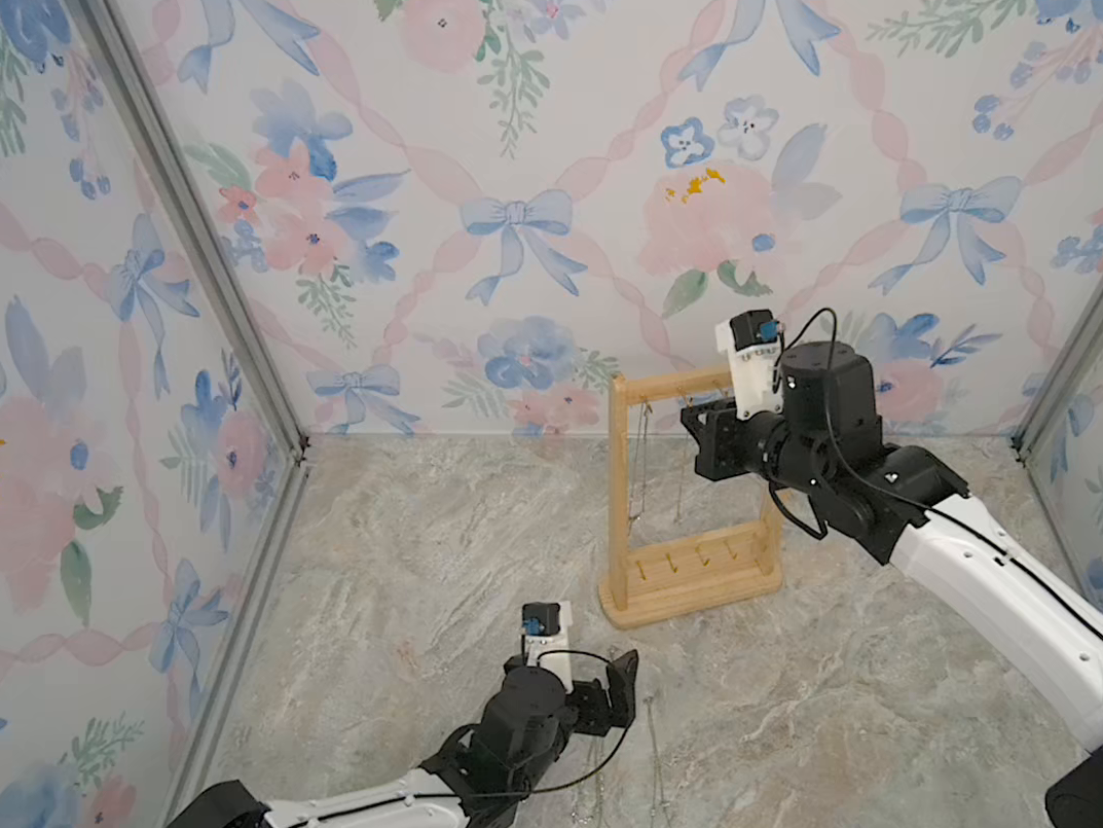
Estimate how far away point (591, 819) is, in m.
0.863
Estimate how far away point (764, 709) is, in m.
0.948
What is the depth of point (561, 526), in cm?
112.9
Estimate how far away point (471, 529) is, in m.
1.126
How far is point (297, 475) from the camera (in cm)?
122.7
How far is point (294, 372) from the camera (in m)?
1.172
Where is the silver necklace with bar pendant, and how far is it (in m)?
(646, 534), 1.114 m
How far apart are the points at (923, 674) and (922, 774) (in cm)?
13.1
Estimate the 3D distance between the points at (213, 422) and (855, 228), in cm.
89.6
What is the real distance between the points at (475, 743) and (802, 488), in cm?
35.9
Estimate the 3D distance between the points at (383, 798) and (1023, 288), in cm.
102.7
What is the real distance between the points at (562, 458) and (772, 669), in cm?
46.7
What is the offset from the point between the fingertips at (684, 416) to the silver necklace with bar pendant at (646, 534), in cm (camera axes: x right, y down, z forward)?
-2.6, 12.7, 33.2
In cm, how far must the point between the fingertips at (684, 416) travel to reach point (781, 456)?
16.0
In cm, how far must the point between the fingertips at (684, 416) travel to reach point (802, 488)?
18.3
